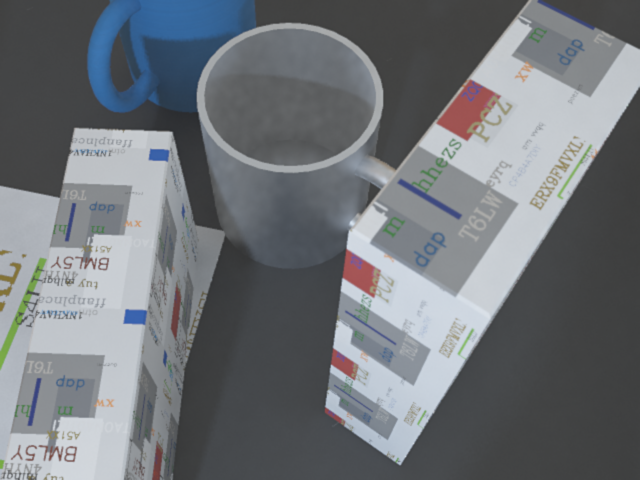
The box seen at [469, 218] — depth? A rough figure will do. approx. 190 millimetres
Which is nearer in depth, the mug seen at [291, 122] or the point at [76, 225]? the point at [76, 225]
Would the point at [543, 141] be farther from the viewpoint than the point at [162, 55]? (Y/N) N
